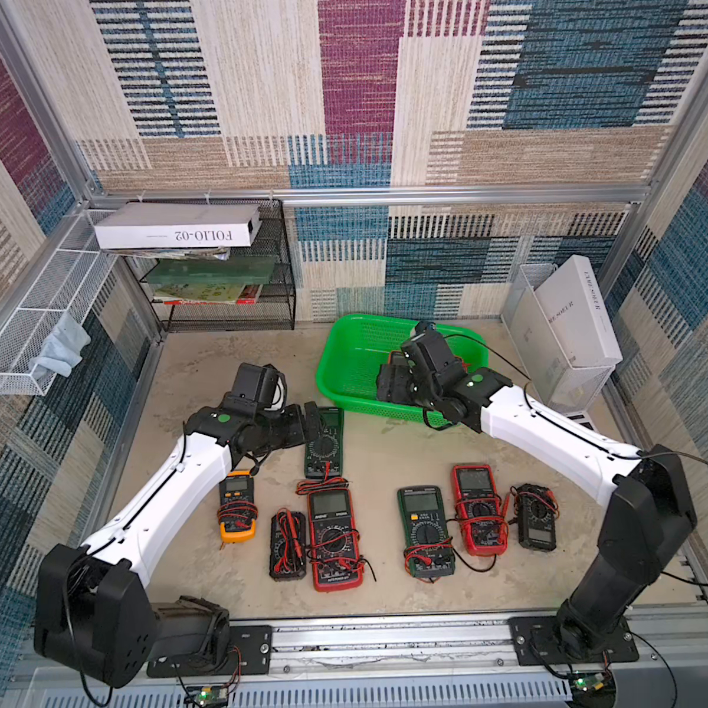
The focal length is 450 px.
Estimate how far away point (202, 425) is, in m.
0.576
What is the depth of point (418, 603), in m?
0.796
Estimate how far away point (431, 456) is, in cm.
98.3
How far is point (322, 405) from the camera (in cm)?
106.7
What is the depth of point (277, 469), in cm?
96.3
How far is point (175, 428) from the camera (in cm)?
103.5
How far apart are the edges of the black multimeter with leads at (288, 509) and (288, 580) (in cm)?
12.2
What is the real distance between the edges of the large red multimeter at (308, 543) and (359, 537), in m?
0.095
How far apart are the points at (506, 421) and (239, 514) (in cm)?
54.9
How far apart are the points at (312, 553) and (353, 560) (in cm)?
7.6
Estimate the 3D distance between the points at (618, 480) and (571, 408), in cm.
65.4
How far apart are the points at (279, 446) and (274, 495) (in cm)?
23.3
